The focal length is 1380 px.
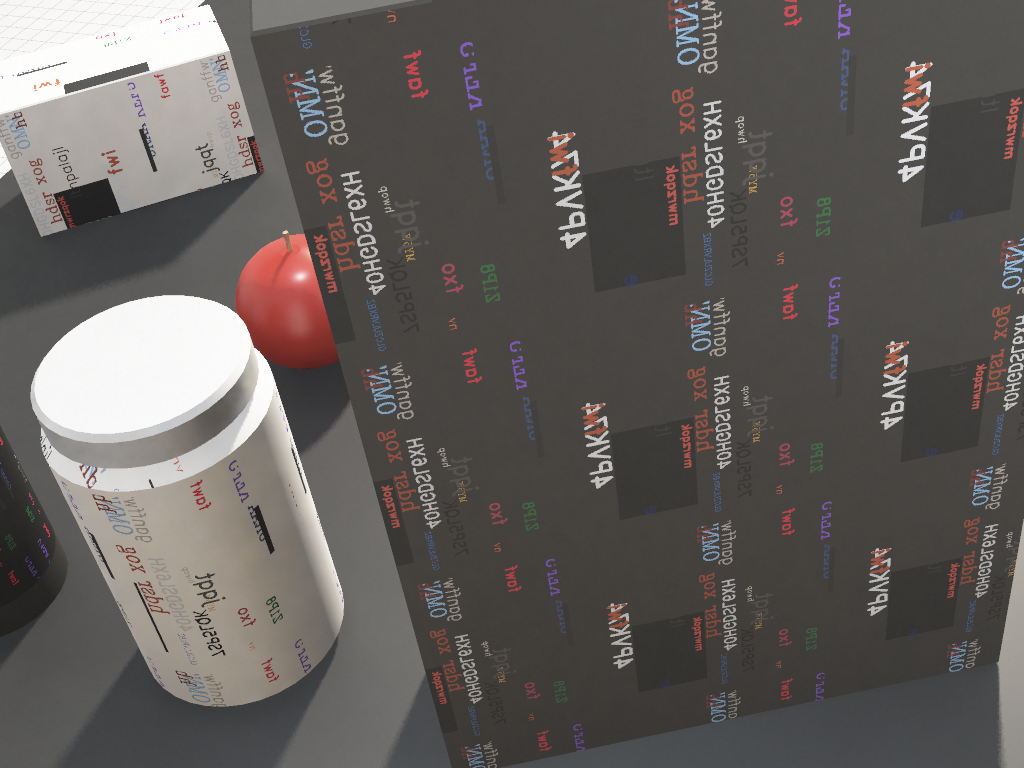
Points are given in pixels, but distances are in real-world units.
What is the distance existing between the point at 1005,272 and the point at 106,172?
1.749 feet

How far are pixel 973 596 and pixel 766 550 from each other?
0.08 m

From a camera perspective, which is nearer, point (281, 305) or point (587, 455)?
point (587, 455)

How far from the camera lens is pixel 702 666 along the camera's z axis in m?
0.46

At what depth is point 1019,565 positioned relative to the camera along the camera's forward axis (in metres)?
0.51

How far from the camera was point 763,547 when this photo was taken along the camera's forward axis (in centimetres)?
42.1

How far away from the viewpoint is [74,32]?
9.466 feet

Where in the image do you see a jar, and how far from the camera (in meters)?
(191,496), 0.433 meters

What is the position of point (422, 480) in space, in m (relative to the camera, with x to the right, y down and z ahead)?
(-0.025, 0.027, 0.379)

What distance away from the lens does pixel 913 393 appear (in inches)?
15.27

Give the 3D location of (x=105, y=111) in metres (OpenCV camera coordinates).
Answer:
(-0.217, -0.145, 0.733)

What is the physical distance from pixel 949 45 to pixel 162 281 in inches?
19.37

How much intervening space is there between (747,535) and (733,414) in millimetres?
51

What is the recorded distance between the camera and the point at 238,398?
434 millimetres

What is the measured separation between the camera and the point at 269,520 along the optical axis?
460mm

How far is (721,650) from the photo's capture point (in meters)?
0.45

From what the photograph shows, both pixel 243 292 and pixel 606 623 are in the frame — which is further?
pixel 243 292

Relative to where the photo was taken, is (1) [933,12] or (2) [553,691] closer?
(1) [933,12]
